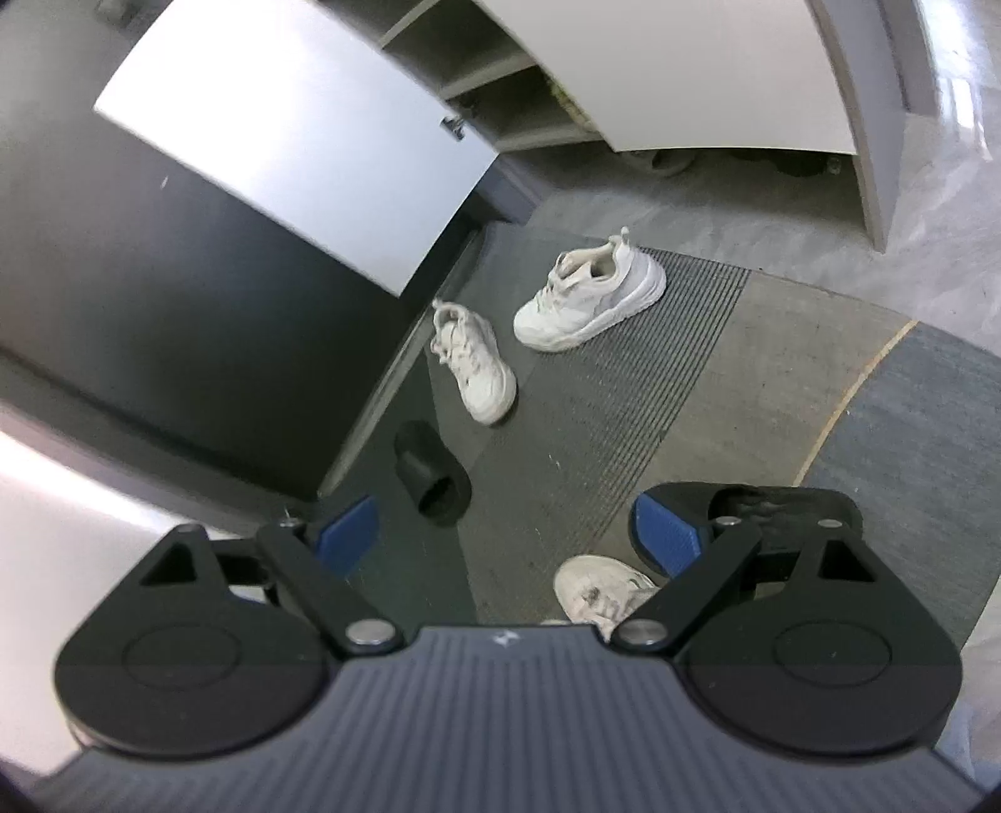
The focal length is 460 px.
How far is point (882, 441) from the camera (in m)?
0.395
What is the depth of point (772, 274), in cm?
57.5
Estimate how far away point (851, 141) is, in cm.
34.0
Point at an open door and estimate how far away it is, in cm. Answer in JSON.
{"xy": [294, 157], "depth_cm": 72.3}
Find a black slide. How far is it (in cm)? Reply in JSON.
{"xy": [433, 480], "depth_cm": 81.7}
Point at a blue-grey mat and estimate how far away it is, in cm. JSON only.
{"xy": [908, 426], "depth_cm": 37.6}
